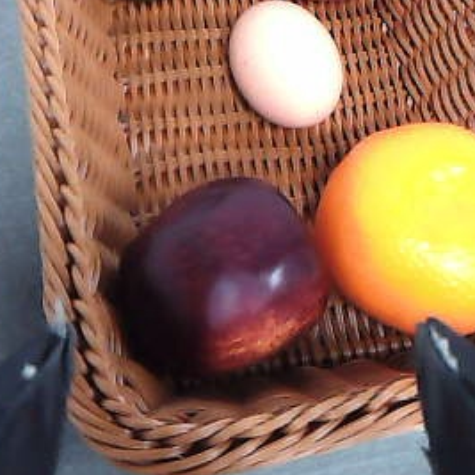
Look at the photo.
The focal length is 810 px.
Looking at the egg seen at column 287, row 68 and the orange seen at column 429, row 219, which would be longer if you measured them in real life?
Answer:
orange
relative to the orange seen at column 429, row 219, is the basket seen at column 141, row 118 down or up in the photo
Answer:
up
For the orange seen at column 429, row 219 to end up at the egg seen at column 287, row 68, does it shift right or left?
Answer:
left
Left or right: which way does the basket seen at column 141, row 118 travel to reach the orange seen at column 429, row 219 in this shot?
Answer:
right
Take the egg seen at column 287, row 68 as the reference point: in the frame, is the orange seen at column 429, row 219 up or down from it?
Answer:
down
